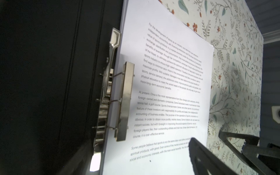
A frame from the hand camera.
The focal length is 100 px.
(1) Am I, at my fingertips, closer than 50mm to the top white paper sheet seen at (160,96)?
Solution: no
